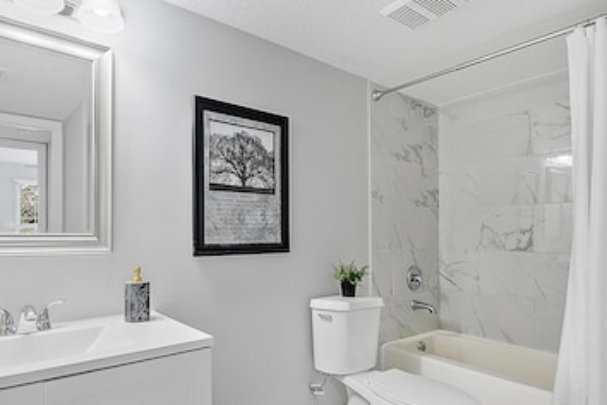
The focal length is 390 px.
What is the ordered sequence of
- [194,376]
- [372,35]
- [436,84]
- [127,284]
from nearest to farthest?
[194,376] → [127,284] → [372,35] → [436,84]

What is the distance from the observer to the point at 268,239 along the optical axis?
195 centimetres

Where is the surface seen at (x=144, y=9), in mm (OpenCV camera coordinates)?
(-686, -799, 1613)

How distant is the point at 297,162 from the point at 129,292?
3.84 ft

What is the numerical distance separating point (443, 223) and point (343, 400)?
152 cm

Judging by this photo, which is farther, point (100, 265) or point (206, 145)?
point (206, 145)

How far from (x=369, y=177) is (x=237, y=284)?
117 centimetres

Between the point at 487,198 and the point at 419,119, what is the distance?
720 millimetres

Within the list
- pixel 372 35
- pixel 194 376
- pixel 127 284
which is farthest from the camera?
pixel 372 35

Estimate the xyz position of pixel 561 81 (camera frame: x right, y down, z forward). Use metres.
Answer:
(1.46, -0.68, 2.67)

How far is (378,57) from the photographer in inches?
93.6

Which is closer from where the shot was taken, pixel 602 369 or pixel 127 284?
pixel 127 284

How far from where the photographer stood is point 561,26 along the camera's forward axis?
7.20ft

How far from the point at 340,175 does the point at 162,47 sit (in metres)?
1.22

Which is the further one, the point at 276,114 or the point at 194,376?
the point at 276,114

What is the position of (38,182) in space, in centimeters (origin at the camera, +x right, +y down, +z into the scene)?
(-96, -7, 125)

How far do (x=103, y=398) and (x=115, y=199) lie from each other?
0.79 meters

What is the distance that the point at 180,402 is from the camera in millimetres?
1044

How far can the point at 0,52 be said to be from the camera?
48.0 inches

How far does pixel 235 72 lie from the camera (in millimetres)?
1927

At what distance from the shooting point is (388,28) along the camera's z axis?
2077mm

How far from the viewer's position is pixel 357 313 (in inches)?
81.4

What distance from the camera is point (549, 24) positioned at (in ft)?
7.11
